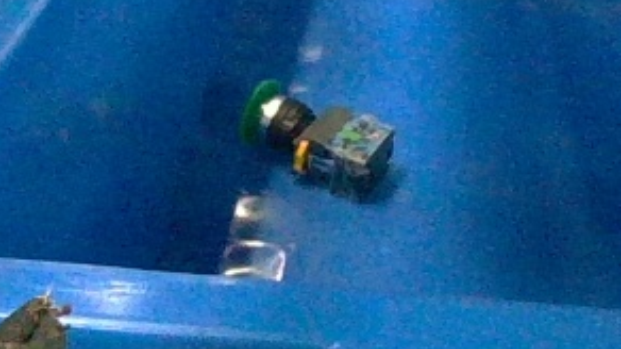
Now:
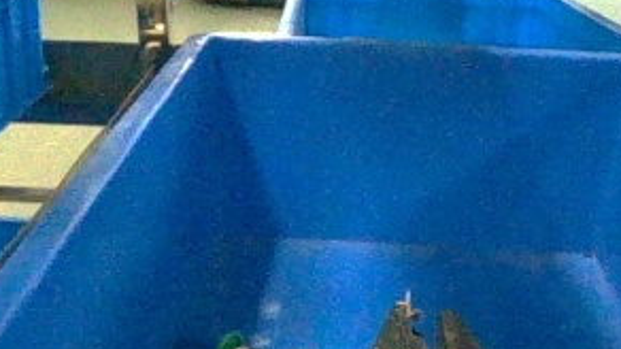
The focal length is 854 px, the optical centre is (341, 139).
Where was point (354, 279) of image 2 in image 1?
[404, 22]
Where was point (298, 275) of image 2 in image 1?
[343, 16]
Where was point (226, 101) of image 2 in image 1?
out of view
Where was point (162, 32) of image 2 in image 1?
out of view
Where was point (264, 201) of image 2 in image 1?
out of view
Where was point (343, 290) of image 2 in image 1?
[391, 33]
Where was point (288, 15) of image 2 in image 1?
out of view
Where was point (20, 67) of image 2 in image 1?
out of view
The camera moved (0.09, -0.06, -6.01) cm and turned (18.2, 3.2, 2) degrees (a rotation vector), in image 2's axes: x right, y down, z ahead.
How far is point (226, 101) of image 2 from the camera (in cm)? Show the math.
Same point in image 1: out of view, so can't triangulate
Depth by eye ≈ 65.8 cm
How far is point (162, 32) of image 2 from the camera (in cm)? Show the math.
Same point in image 1: out of view, so can't triangulate
Depth by eye ≈ 104.7 cm
